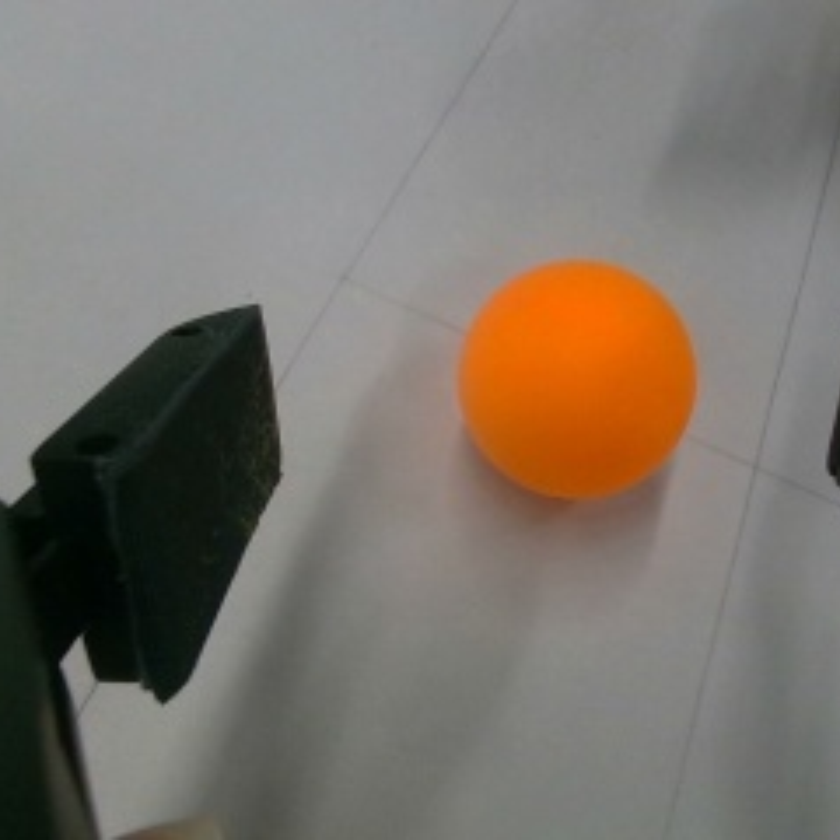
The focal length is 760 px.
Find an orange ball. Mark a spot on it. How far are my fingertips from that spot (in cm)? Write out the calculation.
Where the fingertips would meet: pixel (540, 387), depth ≈ 10.8 cm
Orange ball: pixel (575, 383), depth ≈ 11.3 cm
Forward = object depth - fingertip depth = 11.3 - 10.8 = 0.5 cm
Right of the fingertips ≈ 0.5 cm
Down from the fingertips ≈ -0.1 cm
Distance = sqrt(forward^2 + right^2 + down^2) = sqrt(0.5^2 + 0.5^2 + (-0.1)^2) = 0.7 cm
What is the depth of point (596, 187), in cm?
17.9
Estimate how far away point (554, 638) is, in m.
0.132
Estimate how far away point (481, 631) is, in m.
0.130
